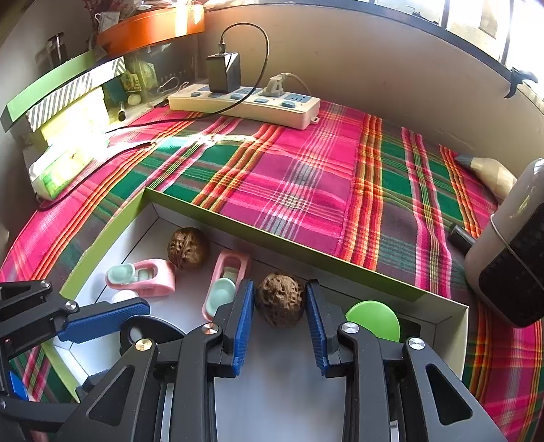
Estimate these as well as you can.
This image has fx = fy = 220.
Pixel (254, 379) sits 10.1 centimeters from the camera.
As far as I can tell, pixel (353, 158) is 23.5 centimeters from the camera.
The distance from the camera to pixel (304, 180) minus the distance to pixel (161, 301) comes out to 7.2 centimeters.
The distance from the camera to pixel (262, 338) is 11.7 centimeters.
Looking through the camera, pixel (204, 138) is about 25.8 centimeters away.
Straight-line distance, pixel (254, 379) to pixel (161, 301): 7.8 centimeters.
distance from pixel (262, 338) to pixel (353, 158) is roughly 20.8 centimeters
